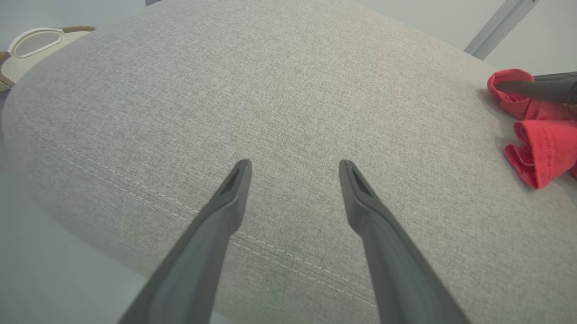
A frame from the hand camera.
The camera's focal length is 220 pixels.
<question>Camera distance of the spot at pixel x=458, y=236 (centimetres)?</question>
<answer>Approximately 15.7 centimetres.</answer>
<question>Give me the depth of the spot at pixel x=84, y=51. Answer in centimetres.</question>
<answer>About 18.5 centimetres from the camera.</answer>
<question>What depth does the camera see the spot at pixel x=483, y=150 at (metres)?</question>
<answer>About 0.203 metres.</answer>
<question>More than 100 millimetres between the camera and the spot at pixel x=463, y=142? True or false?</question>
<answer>True.</answer>
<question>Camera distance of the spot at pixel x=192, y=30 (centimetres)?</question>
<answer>Roughly 21.9 centimetres from the viewpoint.</answer>
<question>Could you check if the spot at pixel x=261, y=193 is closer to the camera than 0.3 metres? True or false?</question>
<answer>True.</answer>
